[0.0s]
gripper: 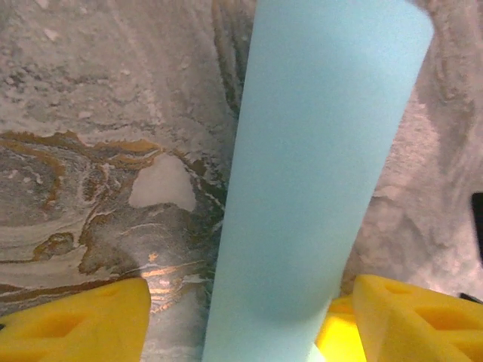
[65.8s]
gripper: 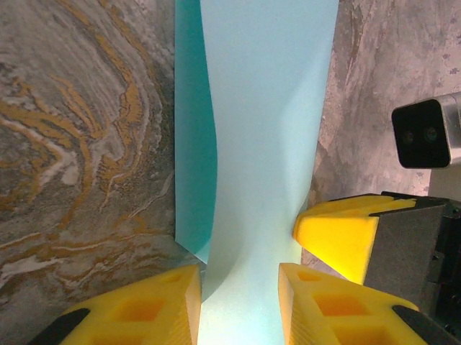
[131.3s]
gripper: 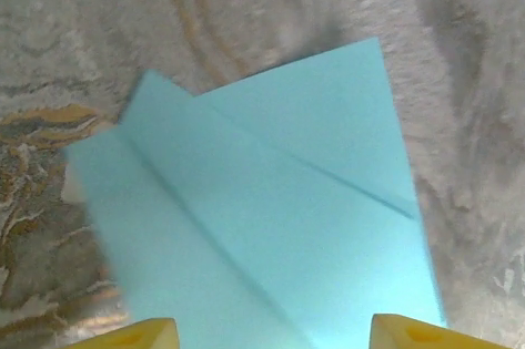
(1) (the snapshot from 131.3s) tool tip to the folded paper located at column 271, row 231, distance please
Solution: The fingertips are 45 millimeters from the folded paper located at column 271, row 231.
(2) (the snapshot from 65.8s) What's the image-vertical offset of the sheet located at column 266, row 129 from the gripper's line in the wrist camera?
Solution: Offset is 36 millimeters up.
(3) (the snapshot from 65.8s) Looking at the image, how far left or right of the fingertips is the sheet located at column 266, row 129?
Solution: Just about 12 millimeters to the right.
